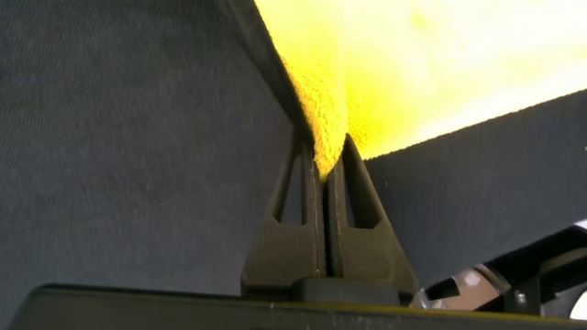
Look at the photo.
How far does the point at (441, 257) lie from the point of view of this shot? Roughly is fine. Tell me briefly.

The point at (441, 257) sits about 19 centimetres away.

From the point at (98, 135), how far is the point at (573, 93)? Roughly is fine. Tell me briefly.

Looks like 25 centimetres.

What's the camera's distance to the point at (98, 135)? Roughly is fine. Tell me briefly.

Around 12 centimetres.

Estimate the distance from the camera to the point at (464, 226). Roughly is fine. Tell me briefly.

Looks like 19 centimetres.

